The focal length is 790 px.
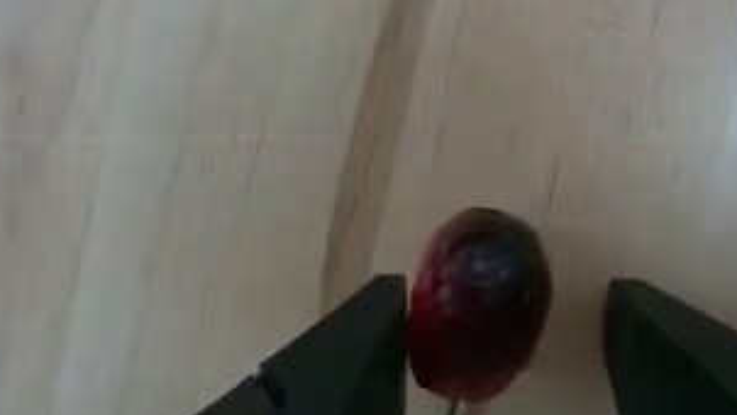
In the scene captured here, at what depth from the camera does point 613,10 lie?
108mm

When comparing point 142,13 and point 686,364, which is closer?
point 686,364

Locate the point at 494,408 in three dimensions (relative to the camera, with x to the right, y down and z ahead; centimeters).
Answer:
(1.8, 2.9, 11.5)

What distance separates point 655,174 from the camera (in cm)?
10.8

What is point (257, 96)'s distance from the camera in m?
0.118

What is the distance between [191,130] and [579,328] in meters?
0.064

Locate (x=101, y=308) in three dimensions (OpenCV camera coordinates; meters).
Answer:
(-0.040, 0.015, 0.125)

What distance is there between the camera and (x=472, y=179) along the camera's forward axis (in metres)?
0.113

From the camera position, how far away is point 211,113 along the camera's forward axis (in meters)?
0.120

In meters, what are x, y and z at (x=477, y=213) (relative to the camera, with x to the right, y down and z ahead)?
(0.015, 0.001, 0.106)

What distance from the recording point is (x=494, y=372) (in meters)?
0.099

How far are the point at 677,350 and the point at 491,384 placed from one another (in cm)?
2.7

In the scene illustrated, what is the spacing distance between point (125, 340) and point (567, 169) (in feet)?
0.232

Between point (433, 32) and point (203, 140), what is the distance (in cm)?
3.8

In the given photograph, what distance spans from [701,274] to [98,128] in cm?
9.1

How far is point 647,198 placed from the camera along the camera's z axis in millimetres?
108

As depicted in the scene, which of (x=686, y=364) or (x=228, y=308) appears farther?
(x=228, y=308)

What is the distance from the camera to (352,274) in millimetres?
117

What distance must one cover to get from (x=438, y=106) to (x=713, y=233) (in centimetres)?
4.3

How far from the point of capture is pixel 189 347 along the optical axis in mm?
122
